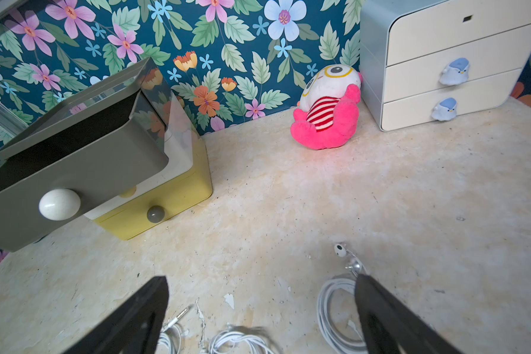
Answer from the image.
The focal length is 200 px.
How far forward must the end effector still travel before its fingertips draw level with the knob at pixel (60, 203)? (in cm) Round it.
9 cm
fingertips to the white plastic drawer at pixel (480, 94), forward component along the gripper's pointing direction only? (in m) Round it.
0.26 m
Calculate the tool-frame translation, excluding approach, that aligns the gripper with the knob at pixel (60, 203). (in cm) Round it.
left by 19 cm, down by 2 cm
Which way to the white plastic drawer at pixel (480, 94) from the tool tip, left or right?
right
